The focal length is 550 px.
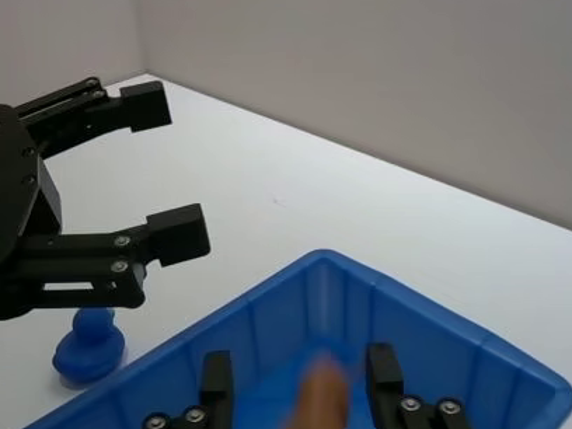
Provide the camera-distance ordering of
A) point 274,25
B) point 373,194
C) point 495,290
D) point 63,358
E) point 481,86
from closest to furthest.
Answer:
point 63,358 < point 495,290 < point 481,86 < point 373,194 < point 274,25

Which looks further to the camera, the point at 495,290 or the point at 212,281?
the point at 212,281

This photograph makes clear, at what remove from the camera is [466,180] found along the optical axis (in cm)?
56.7

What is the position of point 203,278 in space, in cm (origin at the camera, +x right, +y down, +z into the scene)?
(-7.1, 5.5, 47.4)

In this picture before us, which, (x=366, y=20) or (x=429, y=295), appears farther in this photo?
(x=366, y=20)

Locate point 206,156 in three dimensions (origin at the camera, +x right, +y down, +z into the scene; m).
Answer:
(-0.094, -0.069, 0.658)

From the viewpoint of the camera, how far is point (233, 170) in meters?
0.625

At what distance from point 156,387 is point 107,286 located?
0.483ft

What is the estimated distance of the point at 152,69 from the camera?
0.918m

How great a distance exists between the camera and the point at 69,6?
2.619 ft

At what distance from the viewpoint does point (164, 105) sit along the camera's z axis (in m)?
0.237

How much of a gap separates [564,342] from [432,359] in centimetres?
12.6

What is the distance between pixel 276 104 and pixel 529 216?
0.353m

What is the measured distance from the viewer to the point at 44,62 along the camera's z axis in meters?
0.807

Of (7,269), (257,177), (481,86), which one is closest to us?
(7,269)

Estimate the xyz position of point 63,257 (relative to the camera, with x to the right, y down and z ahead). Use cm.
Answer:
(-7.1, 1.4, 17.5)

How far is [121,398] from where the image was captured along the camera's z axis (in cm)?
28.8

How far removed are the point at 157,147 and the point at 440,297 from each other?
1.326 feet

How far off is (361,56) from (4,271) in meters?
0.500

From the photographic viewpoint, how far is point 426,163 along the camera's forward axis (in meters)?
0.594

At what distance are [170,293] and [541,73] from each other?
1.191 ft

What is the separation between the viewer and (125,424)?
29.5 cm

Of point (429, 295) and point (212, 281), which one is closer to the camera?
point (429, 295)
